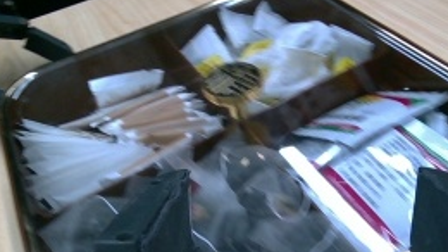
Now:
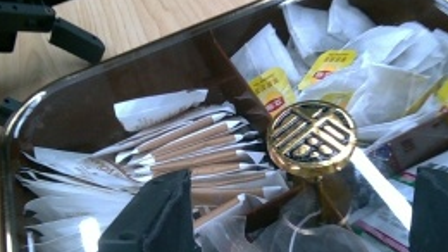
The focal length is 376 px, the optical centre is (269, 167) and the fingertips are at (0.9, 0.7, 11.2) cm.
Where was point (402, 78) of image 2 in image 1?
[305, 56]
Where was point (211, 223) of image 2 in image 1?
[166, 152]
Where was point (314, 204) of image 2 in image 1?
[242, 136]
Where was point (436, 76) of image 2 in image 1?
[331, 55]
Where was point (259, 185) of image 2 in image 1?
[201, 126]
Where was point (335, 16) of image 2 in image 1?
[259, 17]
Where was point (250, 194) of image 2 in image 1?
[195, 132]
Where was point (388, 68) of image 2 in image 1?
[294, 49]
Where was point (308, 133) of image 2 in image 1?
[232, 82]
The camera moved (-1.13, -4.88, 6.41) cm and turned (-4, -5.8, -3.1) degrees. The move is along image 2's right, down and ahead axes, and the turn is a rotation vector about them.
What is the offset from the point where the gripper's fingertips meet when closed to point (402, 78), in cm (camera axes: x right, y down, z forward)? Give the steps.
In image 1: (305, 56)
Lens distortion: small
Without the rotation = (305, 56) rotated by (4, 5.8, 3.1) degrees = (352, 28)
Shift in x = 352 - 402 = -50 px
Pixels from centre = 352 - 269 = 83 px
Depth = (focal length · move right - pixels from centre · move ahead) / shift = (376 · (-1.13) - 83 · 6.41) / (-50) = (-424.88 - 532.03) / (-50) = -956.91 / (-50) = 19.1 cm
Right of the camera = (x - centre x) · depth / focal length = (402 - 269) · 19.1 / 376 = 6.8 cm
Down from the camera = (y - centre y) · depth / focal length = (78 - 167) · 19.1 / 376 = -4.5 cm
Offset = (right, down, depth) - fingertips = (6.8, -4.5, 19.1) - (0.9, 0.7, 11.2) = (5.9, -5.2, 7.9) cm
Between the fingers? no
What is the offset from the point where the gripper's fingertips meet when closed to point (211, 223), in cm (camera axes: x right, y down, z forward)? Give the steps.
In image 1: (166, 152)
Lens distortion: small
Without the rotation = (166, 152) rotated by (4, 5.8, 3.1) degrees = (207, 122)
Shift in y = 122 - 223 = -101 px
Pixels from centre = 122 - 167 = -45 px
Depth = (focal length · move down - pixels from centre · move ahead) / shift = (376 · (-4.88) - (-45) · 6.41) / (-101) = (-1834.88 - (-288.45)) / (-101) = -1546.43 / (-101) = 15.3 cm
Right of the camera = (x - centre x) · depth / focal length = (211 - 269) · 15.3 / 376 = -2.4 cm
Down from the camera = (y - centre y) · depth / focal length = (223 - 167) · 15.3 / 376 = 2.3 cm
Offset = (right, down, depth) - fingertips = (-2.4, 2.3, 15.3) - (0.9, 0.7, 11.2) = (-3.3, 1.6, 4.1) cm
Between the fingers? no
